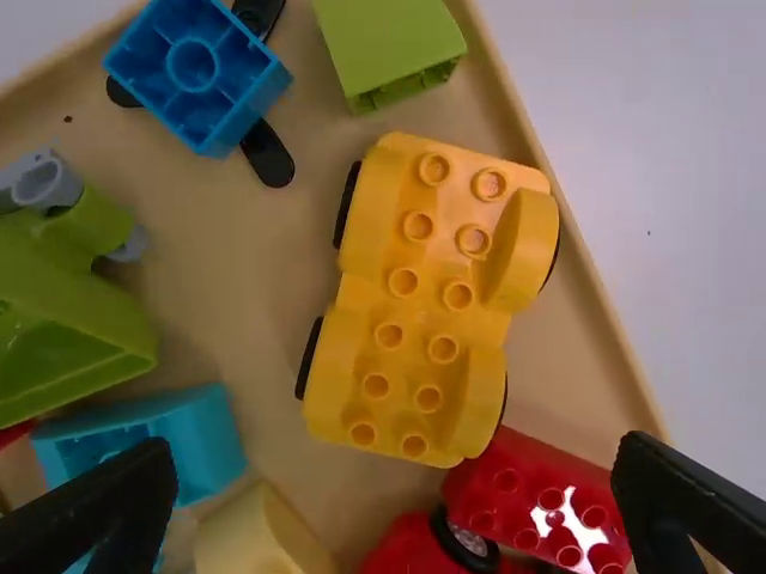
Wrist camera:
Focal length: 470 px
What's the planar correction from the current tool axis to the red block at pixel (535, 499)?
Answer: Right 4.6 centimeters and down 5.5 centimeters.
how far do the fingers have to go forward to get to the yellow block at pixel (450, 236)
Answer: 5.5 centimeters.
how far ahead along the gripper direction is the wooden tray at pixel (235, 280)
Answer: 7.3 centimeters.
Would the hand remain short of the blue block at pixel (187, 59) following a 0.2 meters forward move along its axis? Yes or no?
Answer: No.
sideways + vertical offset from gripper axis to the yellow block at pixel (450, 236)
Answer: Right 1.6 centimeters and up 2.9 centimeters.
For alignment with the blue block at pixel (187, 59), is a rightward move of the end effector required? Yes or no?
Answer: No.
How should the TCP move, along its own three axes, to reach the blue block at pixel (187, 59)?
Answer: Left 5.4 centimeters, up 7.4 centimeters and forward 6.4 centimeters.
